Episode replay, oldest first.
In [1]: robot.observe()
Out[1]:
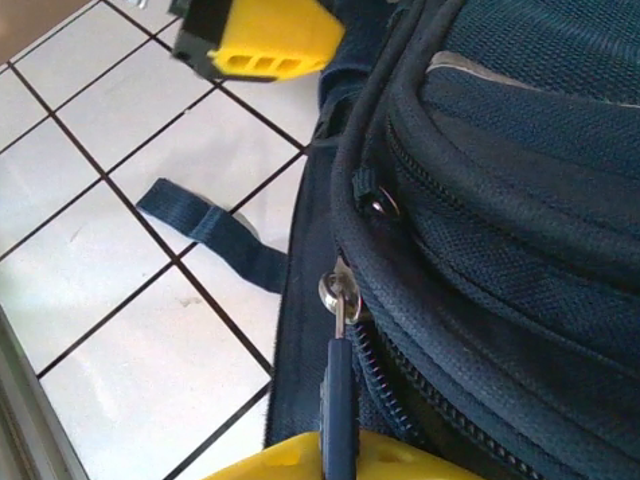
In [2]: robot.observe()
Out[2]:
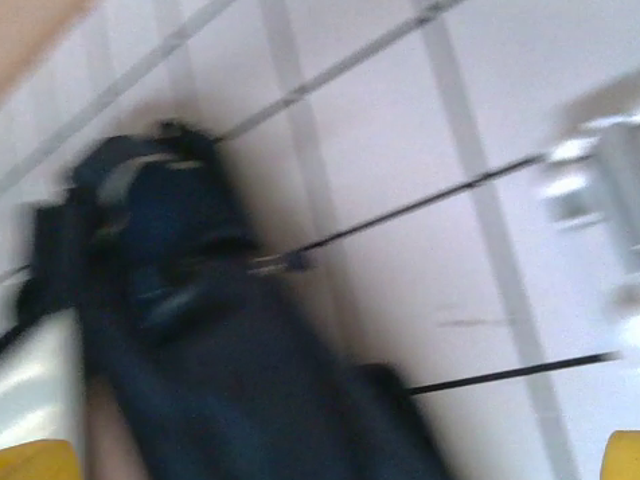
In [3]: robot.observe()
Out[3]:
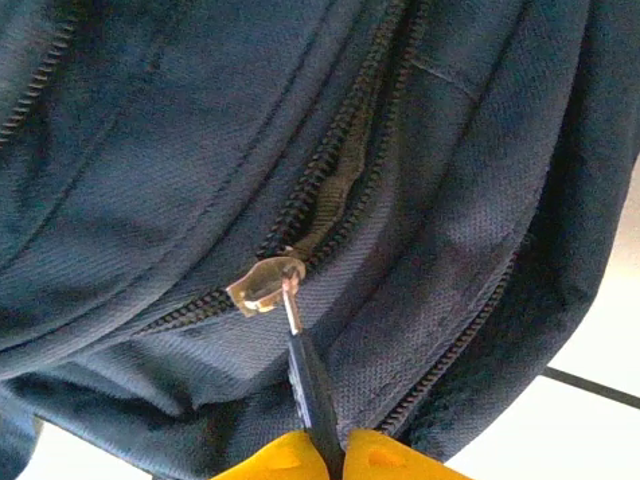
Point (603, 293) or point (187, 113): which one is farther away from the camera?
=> point (603, 293)
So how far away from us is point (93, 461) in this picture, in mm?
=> 238
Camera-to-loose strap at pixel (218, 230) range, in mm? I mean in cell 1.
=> 300
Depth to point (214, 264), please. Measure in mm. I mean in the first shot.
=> 296
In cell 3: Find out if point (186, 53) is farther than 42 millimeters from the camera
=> Yes.
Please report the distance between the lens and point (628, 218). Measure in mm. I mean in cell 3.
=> 170
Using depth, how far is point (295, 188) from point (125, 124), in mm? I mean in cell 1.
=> 155
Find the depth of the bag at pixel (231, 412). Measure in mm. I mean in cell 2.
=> 234
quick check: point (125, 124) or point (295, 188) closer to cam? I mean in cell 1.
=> point (295, 188)
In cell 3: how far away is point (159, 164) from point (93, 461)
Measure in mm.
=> 194
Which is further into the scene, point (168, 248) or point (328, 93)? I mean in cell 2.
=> point (328, 93)
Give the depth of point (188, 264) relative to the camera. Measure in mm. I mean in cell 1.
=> 300
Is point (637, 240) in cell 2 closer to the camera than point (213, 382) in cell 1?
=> Yes.
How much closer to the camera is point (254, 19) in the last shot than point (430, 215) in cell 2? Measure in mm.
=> 194
